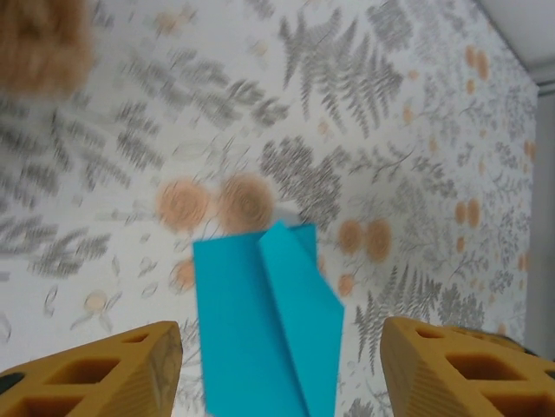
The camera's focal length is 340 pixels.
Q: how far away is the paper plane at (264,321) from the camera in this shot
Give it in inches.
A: 8.9
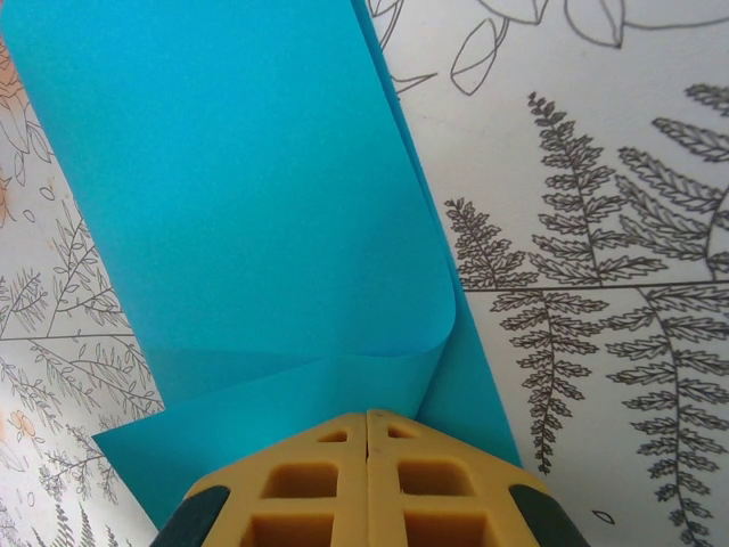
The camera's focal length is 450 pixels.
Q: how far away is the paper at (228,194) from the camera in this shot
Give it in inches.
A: 3.8
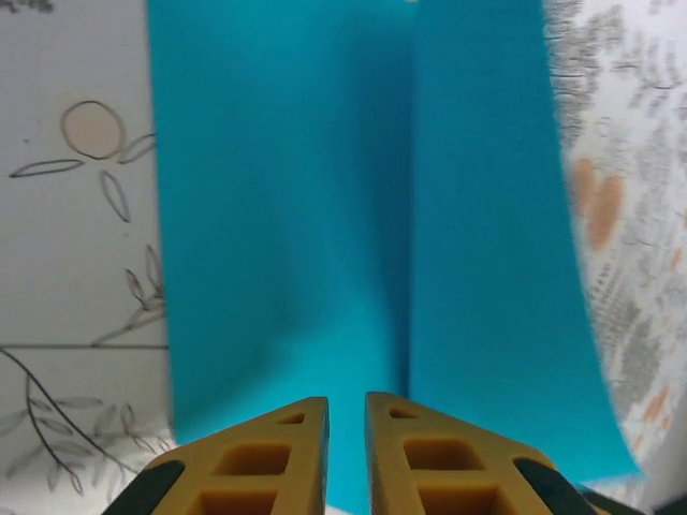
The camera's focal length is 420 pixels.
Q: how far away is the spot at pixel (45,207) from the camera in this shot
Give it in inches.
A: 2.7
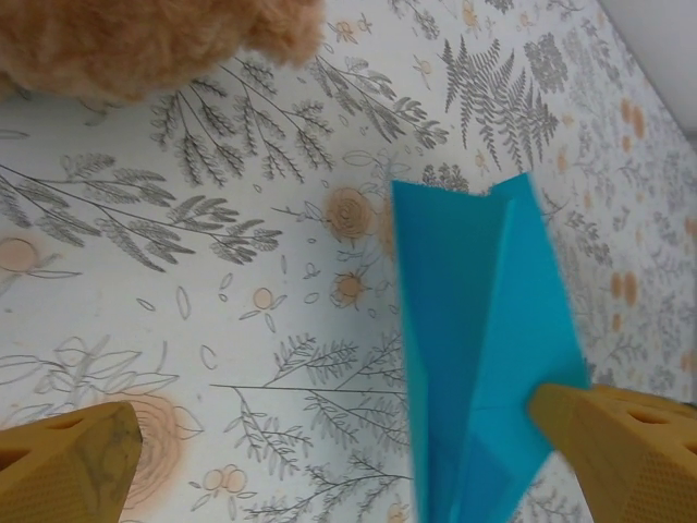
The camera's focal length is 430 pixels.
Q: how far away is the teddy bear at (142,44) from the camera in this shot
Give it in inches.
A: 4.0
